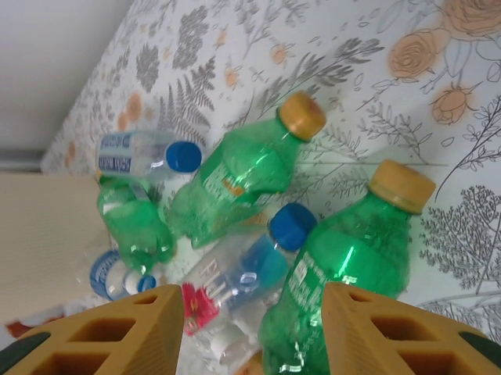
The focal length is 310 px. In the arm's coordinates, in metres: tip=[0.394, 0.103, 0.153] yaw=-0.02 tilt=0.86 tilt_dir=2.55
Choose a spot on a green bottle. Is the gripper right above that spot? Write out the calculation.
Green bottle: pixel (344, 265)
Where the gripper would land: (377, 247)
Offset right in the image ≈ -0.014 m
Offset up in the image ≈ -0.009 m
Image right, in the arm's axes = (cos(yaw), sin(yaw)) = (cos(-0.02), sin(-0.02)) = (1.000, -0.020)
Image up, in the arm's axes = (-sin(yaw), cos(yaw)) = (0.020, 1.000)
Move = offset right * image right + offset up * image up = -0.014 * (1.000, -0.020) + (-0.009) * (0.020, 1.000) = (-0.014, -0.009) m
Target = tip + move = (0.394, 0.103) + (-0.014, -0.009) = (0.380, 0.094) m
Length of the move = sqrt((-0.014)^2 + (-0.009)^2) = 0.017 m
Lined up (within 0.02 m)? 0.017 < 0.02, so yes
